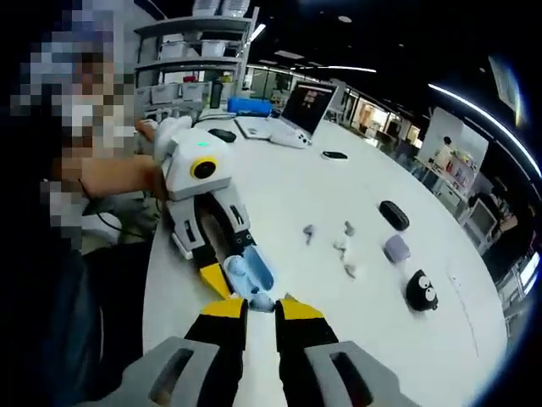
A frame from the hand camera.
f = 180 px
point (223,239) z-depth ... 9.2 inches
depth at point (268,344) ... 5.6 inches
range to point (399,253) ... 9.3 inches
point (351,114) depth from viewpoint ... 190.5 inches
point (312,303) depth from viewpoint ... 7.2 inches
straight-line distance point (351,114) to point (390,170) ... 225.5 inches
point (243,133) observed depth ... 23.6 inches
